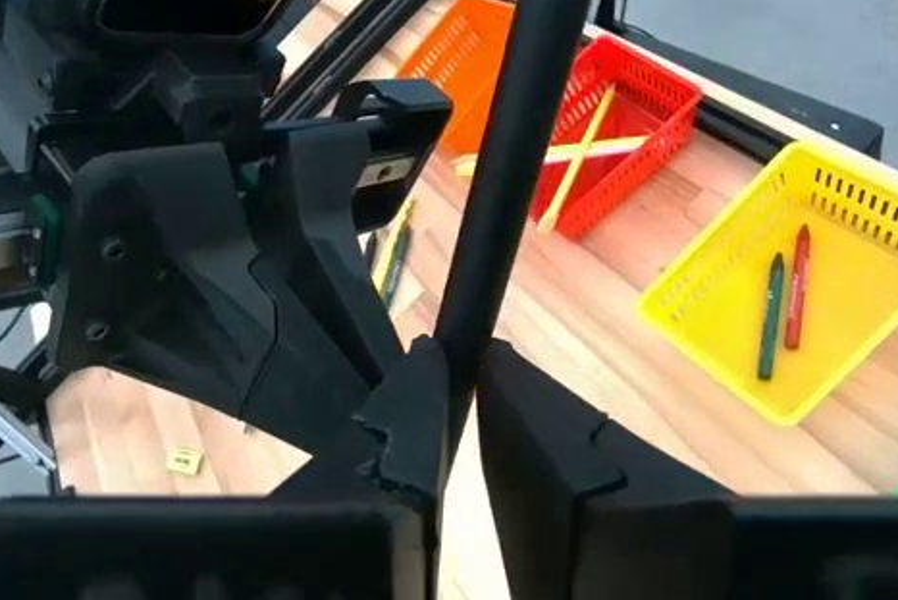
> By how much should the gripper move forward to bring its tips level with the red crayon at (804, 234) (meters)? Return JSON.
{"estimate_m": 0.30}
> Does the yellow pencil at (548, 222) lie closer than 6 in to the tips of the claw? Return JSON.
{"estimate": false}
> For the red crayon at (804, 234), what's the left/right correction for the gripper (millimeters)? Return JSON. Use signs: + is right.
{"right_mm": 258}
